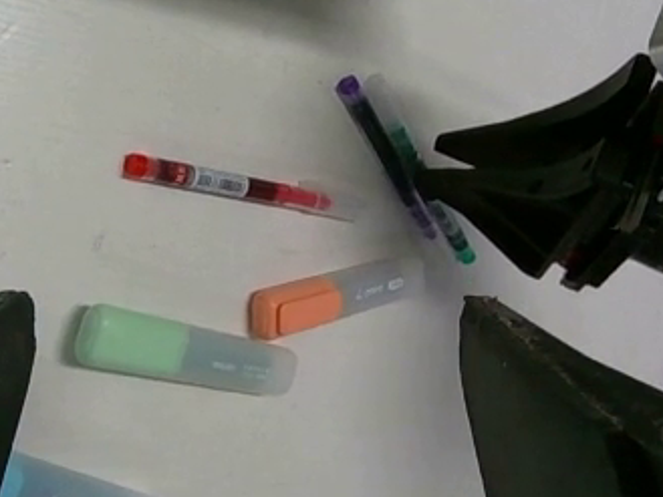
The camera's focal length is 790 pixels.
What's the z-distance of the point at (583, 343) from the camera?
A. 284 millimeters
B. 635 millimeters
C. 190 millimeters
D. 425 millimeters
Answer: B. 635 millimeters
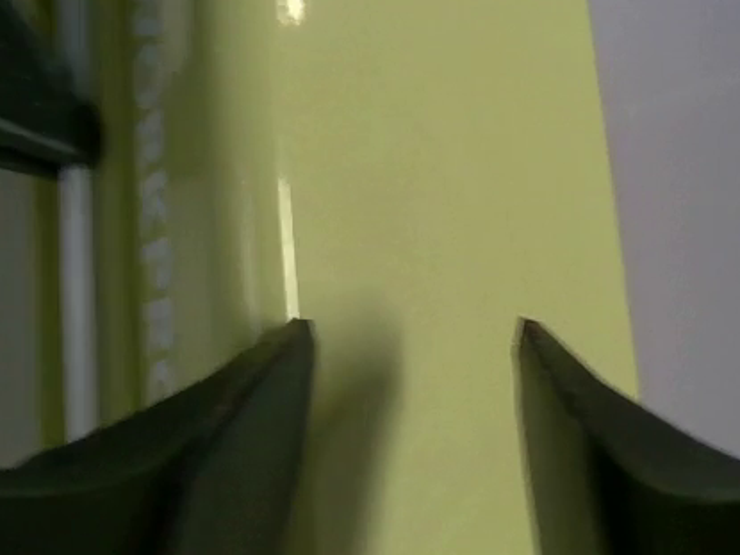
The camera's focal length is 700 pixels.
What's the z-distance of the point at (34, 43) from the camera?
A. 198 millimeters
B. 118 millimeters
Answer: A. 198 millimeters
